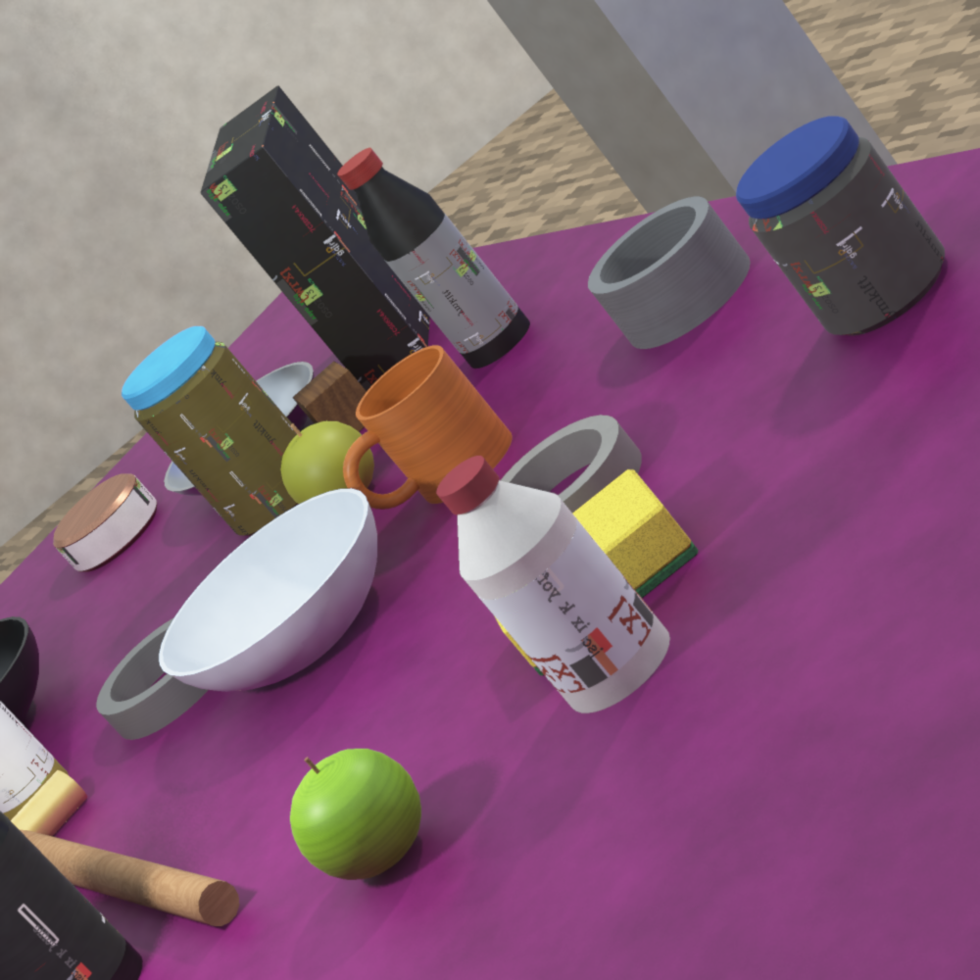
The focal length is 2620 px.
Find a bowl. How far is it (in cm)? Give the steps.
Pixel: (272, 594)
Opposite edges: (194, 686), (370, 510)
Apparent size = √((370 - 194)² + (686 - 510)²) = 249 px
Actual size ≈ 15.5 cm
Distance = focal length · actual size / apparent size = 2620 · 15.5 / 249 = 163.1 cm
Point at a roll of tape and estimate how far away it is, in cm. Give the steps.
Pixel: (673, 280)
Opposite edges: (611, 317), (728, 229)
Apparent size = √((728 - 611)² + (317 - 229)²) = 146 px
Actual size ≈ 9.4 cm
Distance = focal length · actual size / apparent size = 2620 · 9.4 / 146 = 168.7 cm
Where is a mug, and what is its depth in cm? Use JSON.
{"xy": [424, 426], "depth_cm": 168.8}
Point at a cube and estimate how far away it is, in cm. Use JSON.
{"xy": [332, 397], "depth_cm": 192.3}
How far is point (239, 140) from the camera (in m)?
1.973
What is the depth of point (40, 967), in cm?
142.2
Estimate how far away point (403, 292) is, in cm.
201.0
